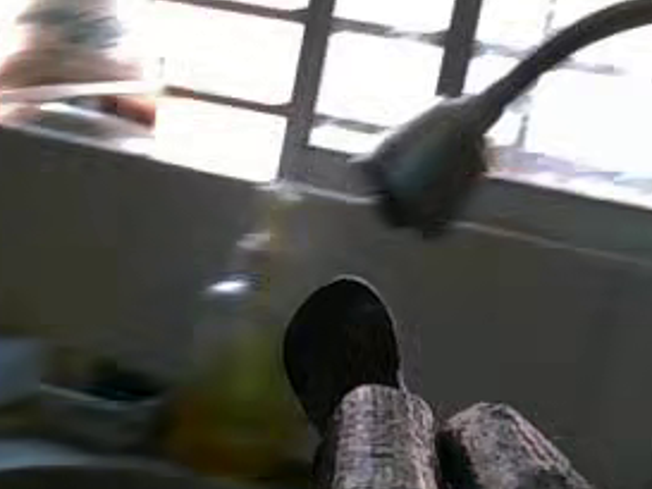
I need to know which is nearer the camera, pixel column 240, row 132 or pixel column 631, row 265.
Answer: Pixel column 631, row 265
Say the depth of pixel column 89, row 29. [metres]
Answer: Approximately 0.831 meters
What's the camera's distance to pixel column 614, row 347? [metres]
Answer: Approximately 0.579 meters
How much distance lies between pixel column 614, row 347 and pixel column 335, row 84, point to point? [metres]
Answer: Approximately 0.292 meters
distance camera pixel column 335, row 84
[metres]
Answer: Approximately 0.741 meters
